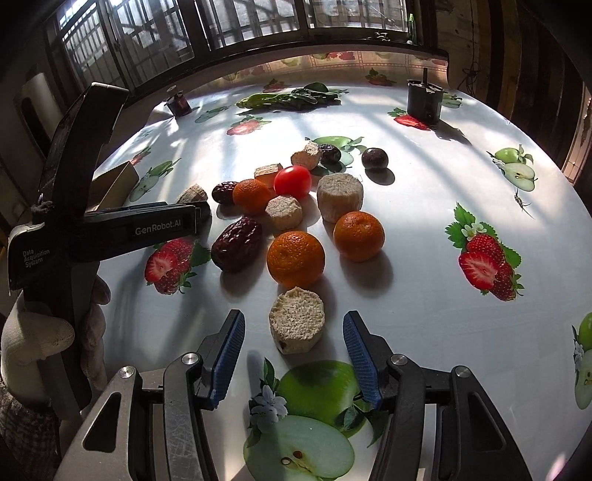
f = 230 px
- Does the biggest @ 296,259 fall at a range of less than 4 in from the camera? (Y/N)
- N
- I want to know how far the spot at 206,346 is from the camera.
- 3.4 in
- Given 7.5 in, is the spot at 229,367 nearer the camera than that? (Y/N)
- Y
- Identify the one closer to the camera: the spot at 140,176 or the spot at 171,357.
- The spot at 171,357
